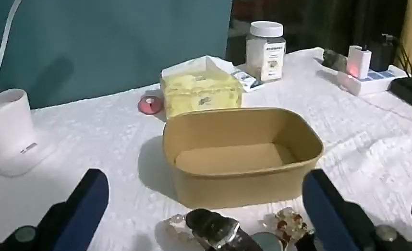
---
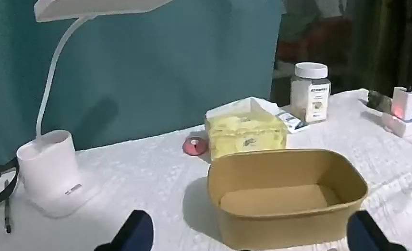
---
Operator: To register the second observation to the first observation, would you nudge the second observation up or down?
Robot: Up.
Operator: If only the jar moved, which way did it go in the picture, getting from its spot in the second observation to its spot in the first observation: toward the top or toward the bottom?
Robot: Toward the top.
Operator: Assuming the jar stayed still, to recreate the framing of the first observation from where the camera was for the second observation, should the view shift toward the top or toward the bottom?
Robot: Toward the bottom.
